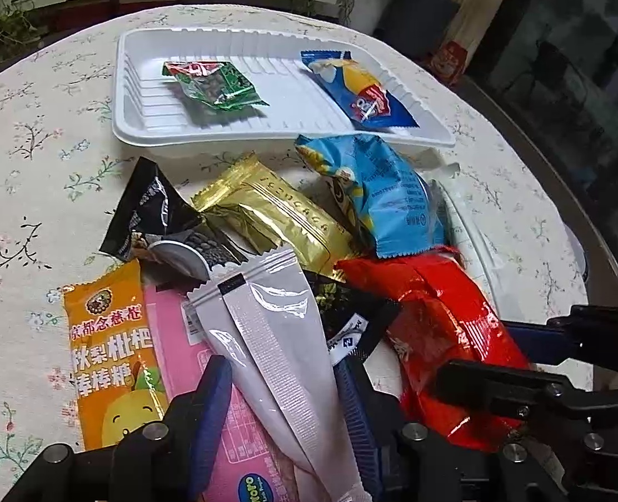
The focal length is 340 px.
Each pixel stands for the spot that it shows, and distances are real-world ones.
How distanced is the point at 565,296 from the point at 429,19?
7.028 ft

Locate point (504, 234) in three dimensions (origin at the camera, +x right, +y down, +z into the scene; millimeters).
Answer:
(173, -18, 269)

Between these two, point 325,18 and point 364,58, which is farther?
point 325,18

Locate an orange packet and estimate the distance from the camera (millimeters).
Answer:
(110, 357), 116 millimeters

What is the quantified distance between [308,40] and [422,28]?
1.992 metres

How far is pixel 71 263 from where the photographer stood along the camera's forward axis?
14.5 centimetres

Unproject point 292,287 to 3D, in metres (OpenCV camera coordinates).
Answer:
(-0.006, 0.013, 0.126)

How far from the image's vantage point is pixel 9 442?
86mm

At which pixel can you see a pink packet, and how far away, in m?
(238, 457), 0.106 m

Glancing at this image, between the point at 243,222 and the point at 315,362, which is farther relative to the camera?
the point at 243,222

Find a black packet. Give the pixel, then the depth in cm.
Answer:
[149,218], 14.2 cm

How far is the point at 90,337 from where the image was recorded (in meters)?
0.120

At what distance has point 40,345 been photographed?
0.384 feet

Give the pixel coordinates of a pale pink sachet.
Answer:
(277, 357)

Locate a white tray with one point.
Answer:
(138, 107)

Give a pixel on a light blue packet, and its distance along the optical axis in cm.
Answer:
(388, 195), 17.3 cm

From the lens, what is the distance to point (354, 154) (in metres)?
0.182

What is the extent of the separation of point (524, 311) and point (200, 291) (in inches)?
9.06

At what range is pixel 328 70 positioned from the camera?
0.301 m

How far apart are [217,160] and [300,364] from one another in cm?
14.9

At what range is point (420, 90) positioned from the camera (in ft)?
1.311

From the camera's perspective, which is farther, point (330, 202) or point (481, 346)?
point (330, 202)

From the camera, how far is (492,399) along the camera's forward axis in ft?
0.339
